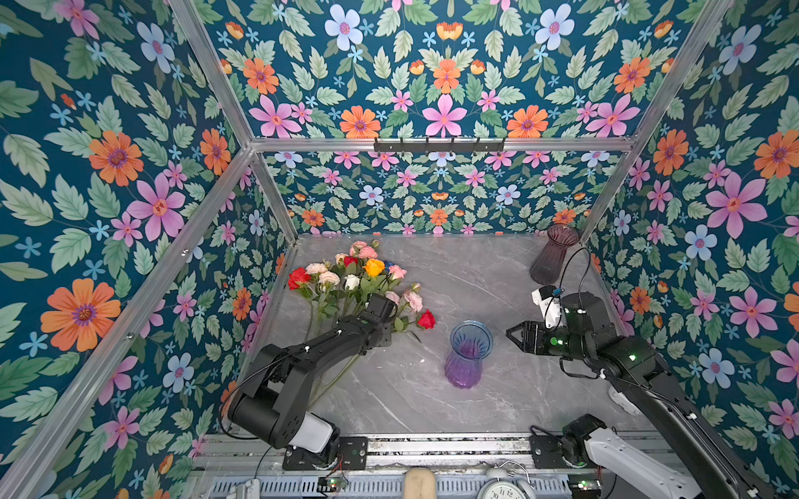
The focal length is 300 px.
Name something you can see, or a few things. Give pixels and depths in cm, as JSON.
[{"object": "blue purple glass vase", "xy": [472, 341], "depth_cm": 77.0}, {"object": "red rose stem", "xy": [426, 321], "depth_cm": 94.5}, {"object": "dark purple glass vase", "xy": [546, 268], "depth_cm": 106.2}, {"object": "white alarm clock", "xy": [512, 475], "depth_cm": 70.2}, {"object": "aluminium mounting rail", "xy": [495, 453], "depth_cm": 76.0}]
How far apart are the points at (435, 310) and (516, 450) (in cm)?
44.4
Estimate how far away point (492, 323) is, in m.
0.98
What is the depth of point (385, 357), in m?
0.92
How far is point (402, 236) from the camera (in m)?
1.25
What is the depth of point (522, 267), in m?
1.12
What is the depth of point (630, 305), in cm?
99.9
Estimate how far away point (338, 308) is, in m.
1.00
